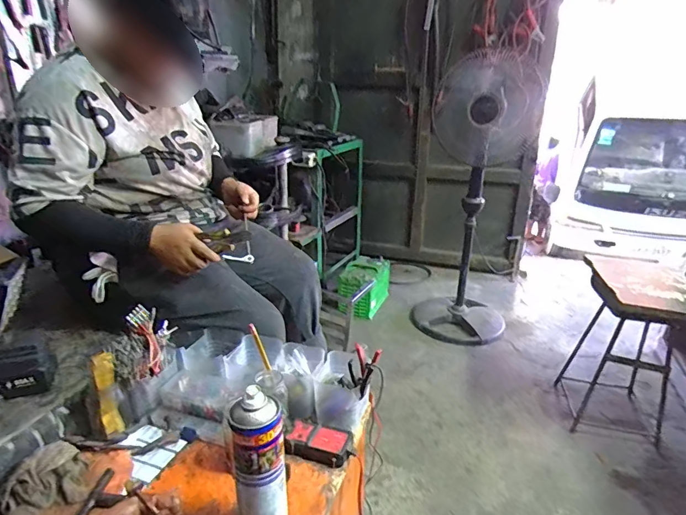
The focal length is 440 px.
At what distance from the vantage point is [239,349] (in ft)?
2.883

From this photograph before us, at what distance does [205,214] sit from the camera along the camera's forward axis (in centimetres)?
104.1

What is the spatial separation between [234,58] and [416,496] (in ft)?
3.856

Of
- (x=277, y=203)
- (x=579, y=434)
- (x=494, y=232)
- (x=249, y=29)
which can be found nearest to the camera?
(x=579, y=434)

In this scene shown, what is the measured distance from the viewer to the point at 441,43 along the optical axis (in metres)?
2.245

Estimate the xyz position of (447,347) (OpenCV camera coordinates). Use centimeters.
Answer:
(44.2, 38.4, 188.7)

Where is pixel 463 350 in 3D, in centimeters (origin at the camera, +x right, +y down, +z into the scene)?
(50.2, 38.7, 184.9)

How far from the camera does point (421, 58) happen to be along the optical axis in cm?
231.6

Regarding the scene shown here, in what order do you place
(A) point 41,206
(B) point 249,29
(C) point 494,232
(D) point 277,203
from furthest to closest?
1. (C) point 494,232
2. (B) point 249,29
3. (D) point 277,203
4. (A) point 41,206

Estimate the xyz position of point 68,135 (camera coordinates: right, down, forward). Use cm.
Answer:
(-49.1, -21.8, 79.6)

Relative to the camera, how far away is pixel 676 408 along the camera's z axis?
5.180 feet

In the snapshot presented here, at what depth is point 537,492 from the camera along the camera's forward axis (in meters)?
1.222

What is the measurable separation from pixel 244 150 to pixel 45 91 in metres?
0.851

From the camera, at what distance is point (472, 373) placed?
1675 mm

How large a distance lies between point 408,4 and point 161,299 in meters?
2.078

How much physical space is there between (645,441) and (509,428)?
423mm

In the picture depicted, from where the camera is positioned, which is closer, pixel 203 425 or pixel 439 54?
pixel 203 425

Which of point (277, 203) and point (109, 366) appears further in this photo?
point (277, 203)

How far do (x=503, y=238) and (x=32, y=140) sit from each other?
225.9cm

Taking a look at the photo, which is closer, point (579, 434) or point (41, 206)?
point (41, 206)

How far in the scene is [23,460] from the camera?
0.633 metres

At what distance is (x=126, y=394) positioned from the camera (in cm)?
75.6

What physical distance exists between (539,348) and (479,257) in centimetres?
75.6
